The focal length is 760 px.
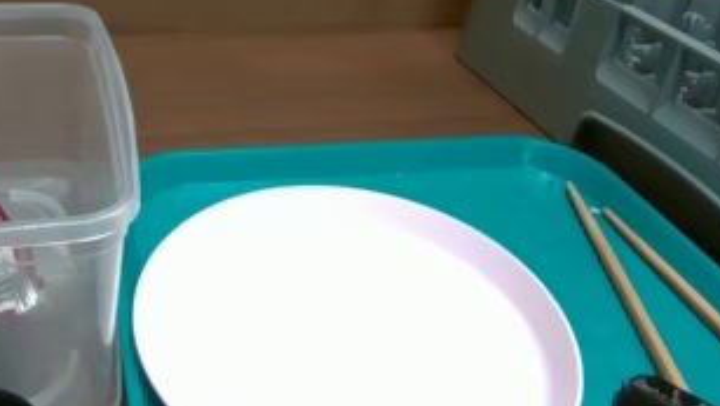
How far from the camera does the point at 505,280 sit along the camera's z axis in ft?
1.22

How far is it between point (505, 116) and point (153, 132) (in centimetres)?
25.4

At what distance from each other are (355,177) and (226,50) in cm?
19.5

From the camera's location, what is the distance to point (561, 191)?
481mm

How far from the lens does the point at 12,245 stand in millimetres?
209

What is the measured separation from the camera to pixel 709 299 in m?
0.41

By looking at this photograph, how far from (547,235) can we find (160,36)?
33.5 centimetres

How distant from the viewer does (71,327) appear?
23.9cm

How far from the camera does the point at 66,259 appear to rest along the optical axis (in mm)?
222

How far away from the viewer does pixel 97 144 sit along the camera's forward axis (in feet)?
0.98

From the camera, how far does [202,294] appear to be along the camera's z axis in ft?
1.10

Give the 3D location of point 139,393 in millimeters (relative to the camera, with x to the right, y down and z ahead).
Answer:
(-83, 71, 284)

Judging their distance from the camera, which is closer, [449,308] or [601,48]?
[449,308]

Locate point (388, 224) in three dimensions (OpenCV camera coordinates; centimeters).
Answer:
(1.3, 1.0, 39.7)

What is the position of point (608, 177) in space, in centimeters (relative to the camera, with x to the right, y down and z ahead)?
(14.5, -1.7, 47.8)

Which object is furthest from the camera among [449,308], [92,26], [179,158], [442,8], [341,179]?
[442,8]

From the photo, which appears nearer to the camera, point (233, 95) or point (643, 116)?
point (643, 116)

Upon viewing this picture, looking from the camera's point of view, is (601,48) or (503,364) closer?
(503,364)

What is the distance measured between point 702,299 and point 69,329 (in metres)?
0.31

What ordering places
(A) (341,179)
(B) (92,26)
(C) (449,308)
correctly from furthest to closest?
(A) (341,179)
(C) (449,308)
(B) (92,26)

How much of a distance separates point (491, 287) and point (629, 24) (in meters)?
0.22

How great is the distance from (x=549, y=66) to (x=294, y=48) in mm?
197

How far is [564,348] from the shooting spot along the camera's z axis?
1.114 ft
